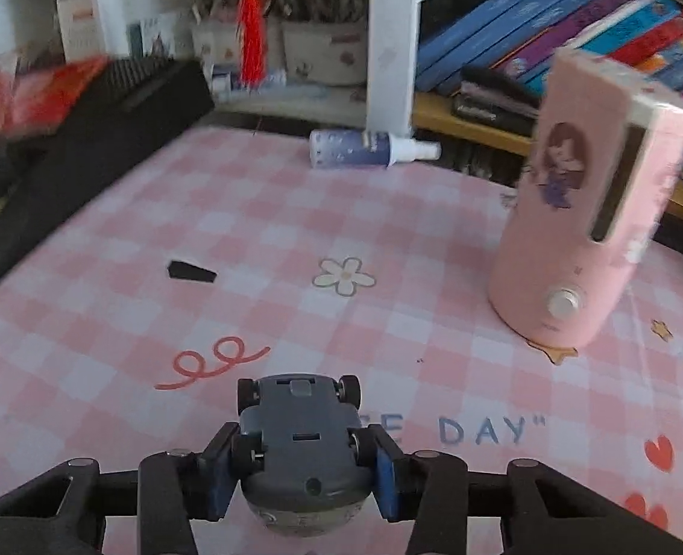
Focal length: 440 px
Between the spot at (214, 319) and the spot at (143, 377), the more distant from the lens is the spot at (214, 319).
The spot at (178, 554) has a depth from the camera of 0.053 metres.
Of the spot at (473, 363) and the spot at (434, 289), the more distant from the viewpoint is the spot at (434, 289).
